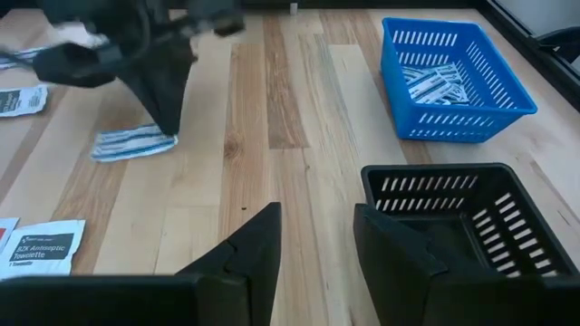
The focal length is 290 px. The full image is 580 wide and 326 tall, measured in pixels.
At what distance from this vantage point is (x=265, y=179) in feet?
0.865

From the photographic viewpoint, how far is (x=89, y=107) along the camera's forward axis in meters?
0.311

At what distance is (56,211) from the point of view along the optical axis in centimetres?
23.7

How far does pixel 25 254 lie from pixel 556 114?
524 millimetres

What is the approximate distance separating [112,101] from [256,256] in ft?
1.064

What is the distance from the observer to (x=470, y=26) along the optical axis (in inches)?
12.88

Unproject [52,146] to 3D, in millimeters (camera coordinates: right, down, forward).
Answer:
(-226, -16, 277)

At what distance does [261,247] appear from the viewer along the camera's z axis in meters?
0.070

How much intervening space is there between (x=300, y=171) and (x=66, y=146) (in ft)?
0.734

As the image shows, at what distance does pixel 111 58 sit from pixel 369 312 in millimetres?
281

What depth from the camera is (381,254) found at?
0.265 feet

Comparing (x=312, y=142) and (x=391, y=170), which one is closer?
(x=391, y=170)

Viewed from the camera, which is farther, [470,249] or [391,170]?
[470,249]

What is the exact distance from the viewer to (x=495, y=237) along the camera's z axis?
22.0cm

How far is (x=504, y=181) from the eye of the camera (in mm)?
211

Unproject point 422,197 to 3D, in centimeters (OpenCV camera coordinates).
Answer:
(10.4, 2.8, 22.9)

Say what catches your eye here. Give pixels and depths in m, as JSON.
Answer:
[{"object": "blue basket", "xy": [449, 77], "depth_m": 0.338}, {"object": "black basket", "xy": [462, 217], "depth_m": 0.243}]

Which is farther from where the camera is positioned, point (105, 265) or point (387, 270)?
point (105, 265)
